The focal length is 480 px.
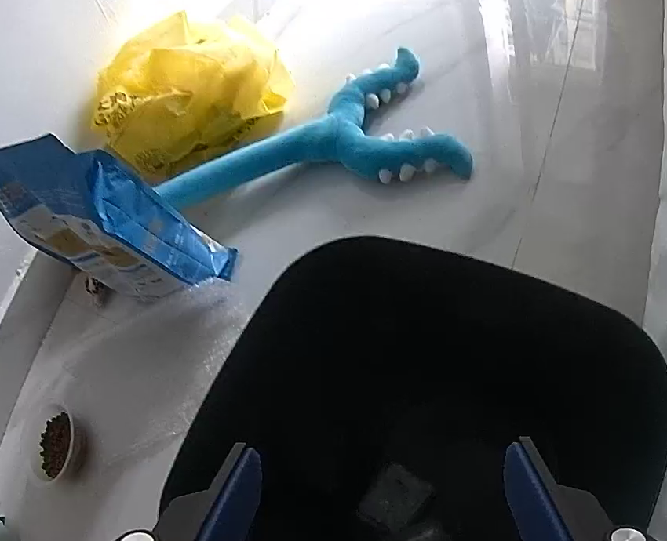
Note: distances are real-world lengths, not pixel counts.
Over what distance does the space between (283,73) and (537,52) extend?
1.379ft

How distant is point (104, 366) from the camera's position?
0.654m

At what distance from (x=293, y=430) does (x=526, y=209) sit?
404mm

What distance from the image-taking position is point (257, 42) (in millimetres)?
778

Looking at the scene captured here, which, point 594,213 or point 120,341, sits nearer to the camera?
point 594,213

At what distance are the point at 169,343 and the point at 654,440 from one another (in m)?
0.592

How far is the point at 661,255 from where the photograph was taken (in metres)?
0.257

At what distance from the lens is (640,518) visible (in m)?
0.151

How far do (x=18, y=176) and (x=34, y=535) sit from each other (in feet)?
1.743

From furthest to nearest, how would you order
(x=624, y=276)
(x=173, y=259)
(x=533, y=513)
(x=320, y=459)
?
(x=173, y=259) → (x=624, y=276) → (x=320, y=459) → (x=533, y=513)

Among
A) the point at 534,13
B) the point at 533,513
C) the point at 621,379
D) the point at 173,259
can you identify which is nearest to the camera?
the point at 533,513

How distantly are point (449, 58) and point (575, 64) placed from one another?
0.211 metres

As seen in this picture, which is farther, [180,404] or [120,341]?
[120,341]

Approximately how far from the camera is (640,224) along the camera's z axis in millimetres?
496

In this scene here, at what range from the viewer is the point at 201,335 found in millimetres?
619

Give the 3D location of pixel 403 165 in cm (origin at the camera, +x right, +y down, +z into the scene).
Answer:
(8.9, -13.8, 61.6)

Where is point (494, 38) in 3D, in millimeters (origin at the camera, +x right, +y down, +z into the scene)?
(269, -414, 743)

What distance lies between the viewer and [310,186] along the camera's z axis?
27.02 inches

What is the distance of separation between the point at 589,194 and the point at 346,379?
1.320 ft

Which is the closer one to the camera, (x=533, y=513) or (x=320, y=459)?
(x=533, y=513)

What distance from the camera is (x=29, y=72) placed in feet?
2.041

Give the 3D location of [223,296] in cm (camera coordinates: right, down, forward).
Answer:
(-14.9, 3.3, 63.8)

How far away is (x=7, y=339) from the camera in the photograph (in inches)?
26.81
